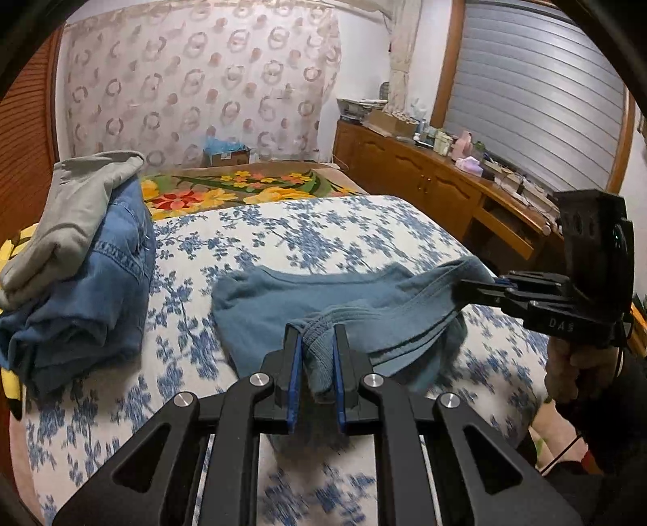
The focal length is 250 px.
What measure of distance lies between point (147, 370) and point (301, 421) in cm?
13.2

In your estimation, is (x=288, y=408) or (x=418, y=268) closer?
(x=288, y=408)

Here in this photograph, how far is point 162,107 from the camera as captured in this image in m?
1.239

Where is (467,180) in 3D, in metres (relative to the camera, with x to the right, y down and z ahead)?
(0.810, -0.496, 1.107)

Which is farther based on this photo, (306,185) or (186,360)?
(306,185)

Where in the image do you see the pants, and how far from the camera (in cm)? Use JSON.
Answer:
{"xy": [283, 300], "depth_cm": 22.3}

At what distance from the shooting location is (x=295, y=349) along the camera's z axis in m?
0.096

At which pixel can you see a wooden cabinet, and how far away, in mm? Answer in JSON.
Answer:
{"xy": [424, 178], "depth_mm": 1360}

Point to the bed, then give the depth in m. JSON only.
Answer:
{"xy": [323, 235], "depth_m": 0.350}

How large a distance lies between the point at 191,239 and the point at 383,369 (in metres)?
0.279

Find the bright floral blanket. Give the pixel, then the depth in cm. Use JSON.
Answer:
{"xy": [242, 186], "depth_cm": 106.8}

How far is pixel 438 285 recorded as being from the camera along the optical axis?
0.578 feet

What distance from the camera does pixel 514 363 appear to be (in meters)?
0.217

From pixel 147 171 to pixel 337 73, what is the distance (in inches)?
68.49

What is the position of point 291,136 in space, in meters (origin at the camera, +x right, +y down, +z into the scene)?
(-0.211, -1.124, 1.843)

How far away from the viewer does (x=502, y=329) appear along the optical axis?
0.259 m

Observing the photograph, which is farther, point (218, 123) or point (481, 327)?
point (218, 123)

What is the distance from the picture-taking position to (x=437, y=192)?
129.8 cm

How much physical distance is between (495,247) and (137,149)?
2.535 metres

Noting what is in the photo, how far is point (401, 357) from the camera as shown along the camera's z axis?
0.447ft

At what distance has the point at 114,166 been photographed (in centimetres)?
16.5
